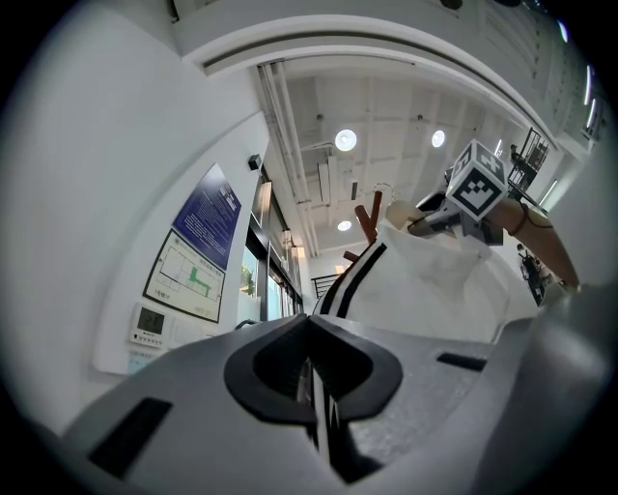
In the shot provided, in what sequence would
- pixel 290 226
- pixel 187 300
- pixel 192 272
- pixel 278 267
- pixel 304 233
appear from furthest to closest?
pixel 304 233
pixel 290 226
pixel 278 267
pixel 192 272
pixel 187 300

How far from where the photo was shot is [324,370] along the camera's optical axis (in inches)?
3.22

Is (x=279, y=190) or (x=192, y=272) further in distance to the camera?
(x=279, y=190)

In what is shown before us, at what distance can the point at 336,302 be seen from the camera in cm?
17.4

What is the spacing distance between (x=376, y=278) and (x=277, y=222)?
381.8 cm

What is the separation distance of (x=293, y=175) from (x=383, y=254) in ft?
11.96

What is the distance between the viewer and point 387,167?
419.7 cm

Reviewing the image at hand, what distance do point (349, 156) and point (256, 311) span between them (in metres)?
4.21

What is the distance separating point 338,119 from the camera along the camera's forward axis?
3.02 m

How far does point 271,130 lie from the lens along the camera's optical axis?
2.31 meters

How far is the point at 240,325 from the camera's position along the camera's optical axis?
57.9cm

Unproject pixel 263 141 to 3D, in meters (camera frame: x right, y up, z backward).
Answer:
(-0.606, 1.399, -1.688)

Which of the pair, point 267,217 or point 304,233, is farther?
point 304,233

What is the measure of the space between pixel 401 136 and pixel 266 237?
4.81 m

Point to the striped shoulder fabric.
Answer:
(338, 289)

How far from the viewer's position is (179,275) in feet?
1.11

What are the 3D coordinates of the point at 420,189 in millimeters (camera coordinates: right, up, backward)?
(4653, 2321, -4947)

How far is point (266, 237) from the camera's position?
193.4 centimetres
